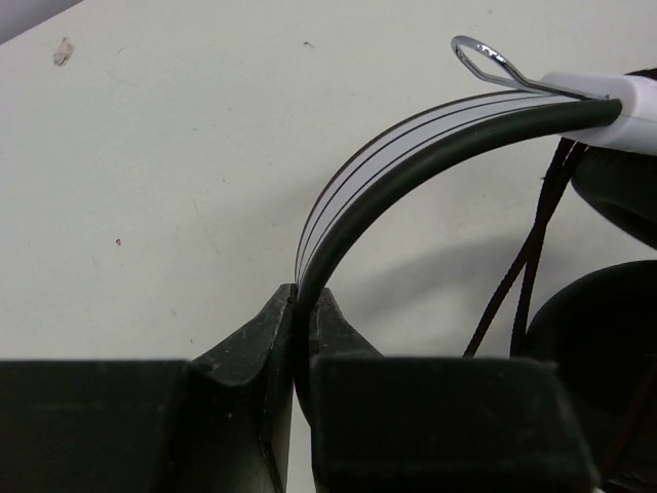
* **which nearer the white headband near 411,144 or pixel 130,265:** The white headband near 411,144.
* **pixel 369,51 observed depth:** 34.0 cm.
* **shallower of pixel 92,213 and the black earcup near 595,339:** The black earcup near 595,339.
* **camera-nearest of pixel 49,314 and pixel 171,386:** Pixel 171,386.
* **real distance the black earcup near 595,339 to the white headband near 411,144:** 13.6 cm.
